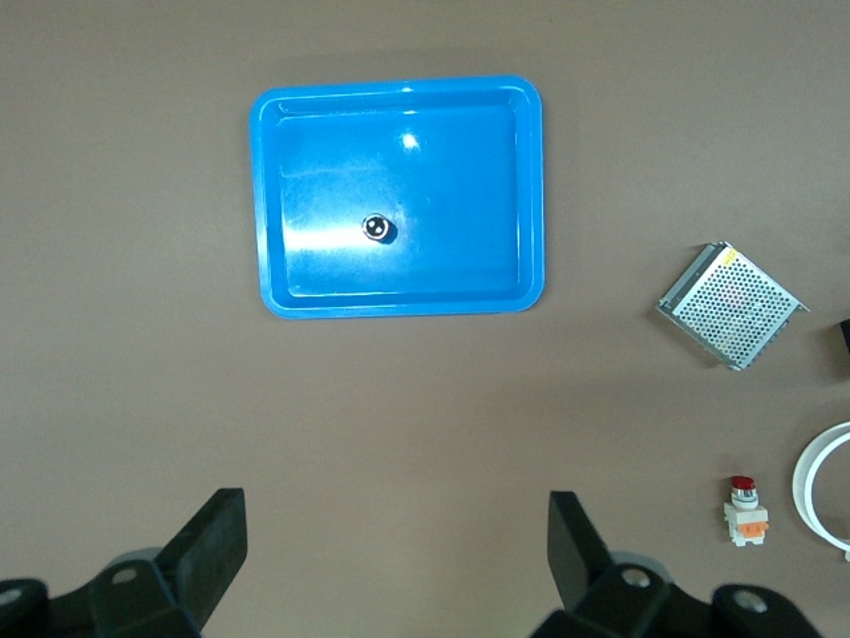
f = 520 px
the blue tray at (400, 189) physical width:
33 centimeters
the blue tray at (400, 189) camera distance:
62 centimeters
